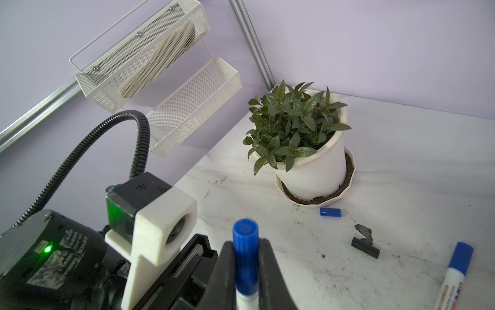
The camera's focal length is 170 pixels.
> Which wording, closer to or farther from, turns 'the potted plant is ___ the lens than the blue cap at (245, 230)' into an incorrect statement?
closer to
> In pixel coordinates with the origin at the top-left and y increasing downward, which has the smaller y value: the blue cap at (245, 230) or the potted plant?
the potted plant
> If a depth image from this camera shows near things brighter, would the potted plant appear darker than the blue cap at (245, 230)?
yes
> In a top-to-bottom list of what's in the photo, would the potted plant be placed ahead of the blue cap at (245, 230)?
yes
